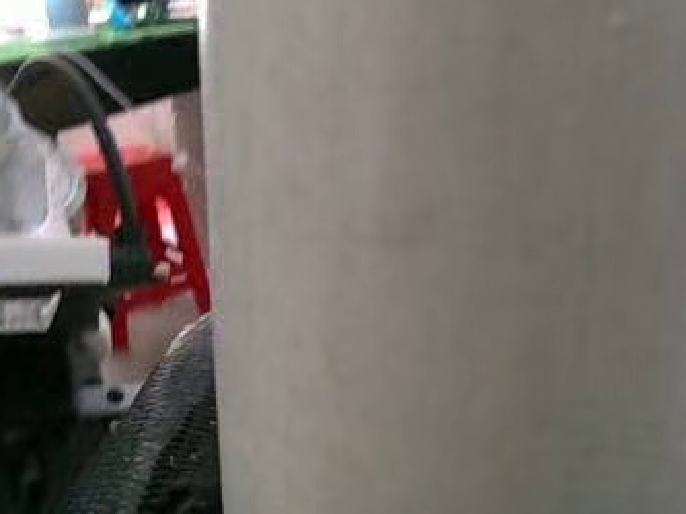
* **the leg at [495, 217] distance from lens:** 1.9 inches
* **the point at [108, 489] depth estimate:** 2.5 inches
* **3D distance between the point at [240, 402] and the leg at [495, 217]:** 0.9 inches
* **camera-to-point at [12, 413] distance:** 9.1 inches
